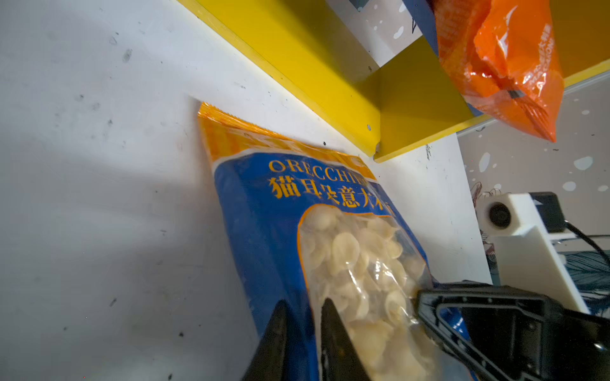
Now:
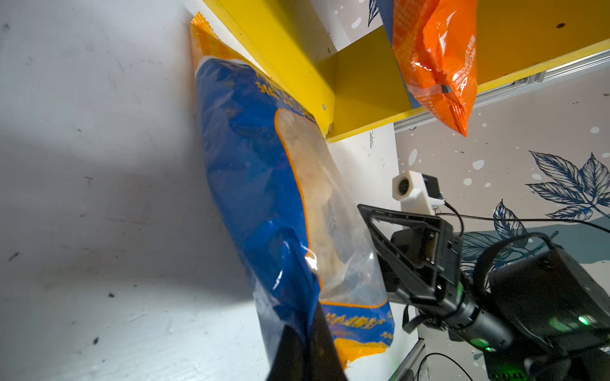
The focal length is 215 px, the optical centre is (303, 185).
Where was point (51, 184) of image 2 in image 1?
[137, 240]
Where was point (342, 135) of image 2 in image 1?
[393, 153]
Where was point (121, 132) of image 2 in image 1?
[186, 188]
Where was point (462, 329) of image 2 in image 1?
moved
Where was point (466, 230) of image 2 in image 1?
[575, 250]
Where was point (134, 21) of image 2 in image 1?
[194, 92]
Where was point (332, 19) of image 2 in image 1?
[372, 36]
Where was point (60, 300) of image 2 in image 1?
[144, 339]
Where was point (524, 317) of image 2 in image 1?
moved
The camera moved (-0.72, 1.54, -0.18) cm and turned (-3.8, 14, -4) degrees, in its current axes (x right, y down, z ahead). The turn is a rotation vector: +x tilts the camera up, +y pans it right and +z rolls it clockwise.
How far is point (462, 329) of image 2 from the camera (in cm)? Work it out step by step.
Same point in image 1: it moved, so can't triangulate
Depth by eye ≈ 21.1 cm
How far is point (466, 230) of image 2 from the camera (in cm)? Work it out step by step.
Same point in image 1: (575, 250)
Lens distortion: small
Corrected for the turn = (575, 250) rotated by (3.8, -14, 4) degrees = (463, 236)
Parallax in y = 236 - 230 = 6 px, too small to triangulate
Depth by eye ≈ 67.8 cm
